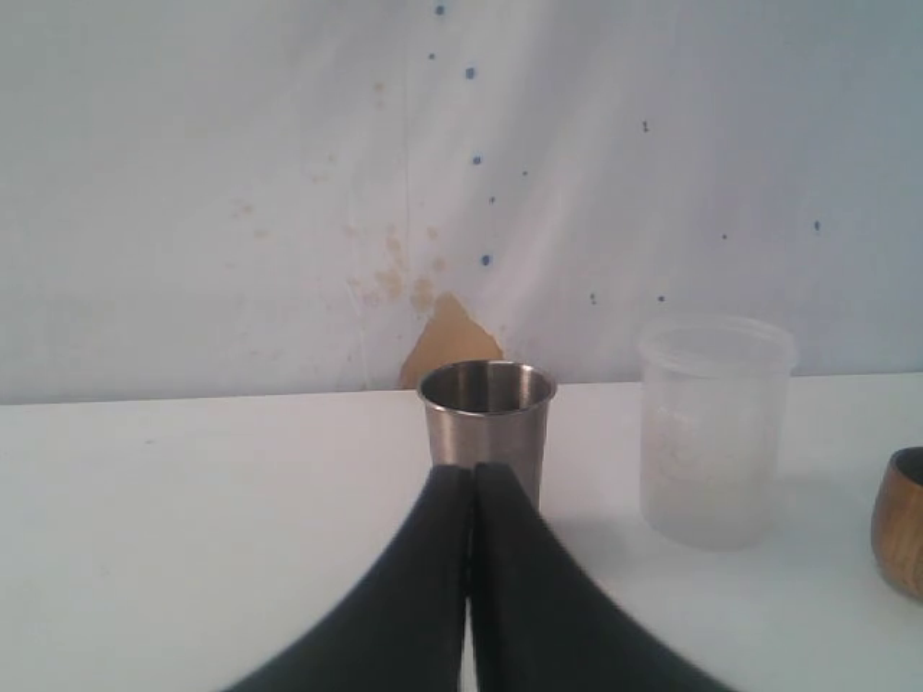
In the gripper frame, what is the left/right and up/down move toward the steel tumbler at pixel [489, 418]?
The gripper should go 0.6 in right and 4.9 in down.

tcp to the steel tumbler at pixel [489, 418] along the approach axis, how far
10.0 in in the pointing direction.

